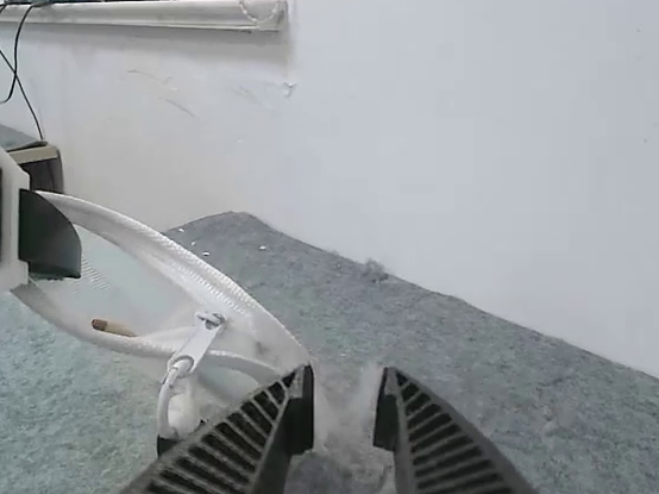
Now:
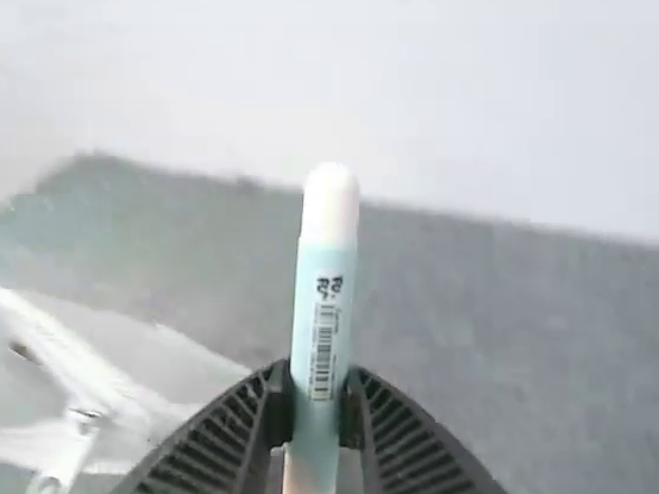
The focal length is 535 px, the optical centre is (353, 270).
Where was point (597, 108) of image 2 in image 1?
out of view
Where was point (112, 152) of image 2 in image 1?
[257, 213]
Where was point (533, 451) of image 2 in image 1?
out of view
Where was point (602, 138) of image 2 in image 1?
out of view
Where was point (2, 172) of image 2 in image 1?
[154, 208]
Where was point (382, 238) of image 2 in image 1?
[501, 352]
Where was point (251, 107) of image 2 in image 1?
[401, 201]
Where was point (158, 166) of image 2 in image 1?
[295, 234]
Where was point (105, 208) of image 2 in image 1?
[241, 257]
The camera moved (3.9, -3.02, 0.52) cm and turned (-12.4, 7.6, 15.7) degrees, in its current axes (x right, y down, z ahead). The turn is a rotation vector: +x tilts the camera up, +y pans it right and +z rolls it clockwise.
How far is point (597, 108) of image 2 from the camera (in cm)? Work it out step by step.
Match in image 1: out of view, so can't triangulate
Depth by eye ~ 36.4 cm
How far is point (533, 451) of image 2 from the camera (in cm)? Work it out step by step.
Match in image 1: out of view, so can't triangulate
Depth by eye ~ 28.8 cm
